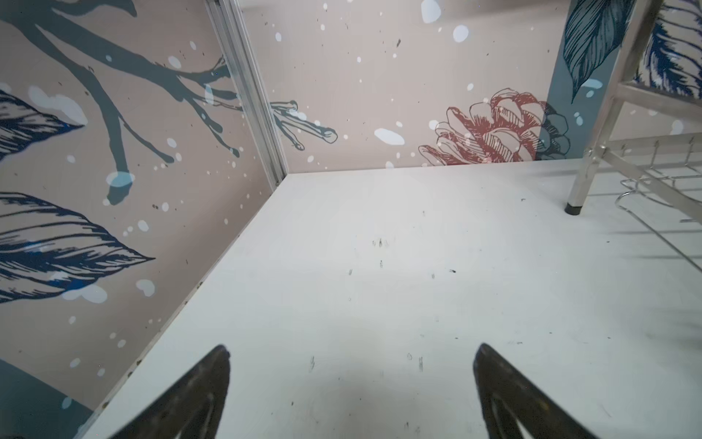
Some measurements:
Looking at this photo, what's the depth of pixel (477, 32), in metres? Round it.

0.41 metres

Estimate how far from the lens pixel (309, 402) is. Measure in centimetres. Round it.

21 centimetres

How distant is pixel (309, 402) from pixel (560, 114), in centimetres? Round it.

57 centimetres

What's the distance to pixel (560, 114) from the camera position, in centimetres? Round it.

44 centimetres

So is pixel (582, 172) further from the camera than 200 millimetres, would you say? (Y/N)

Y

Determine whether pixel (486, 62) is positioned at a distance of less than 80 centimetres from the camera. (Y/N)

Y

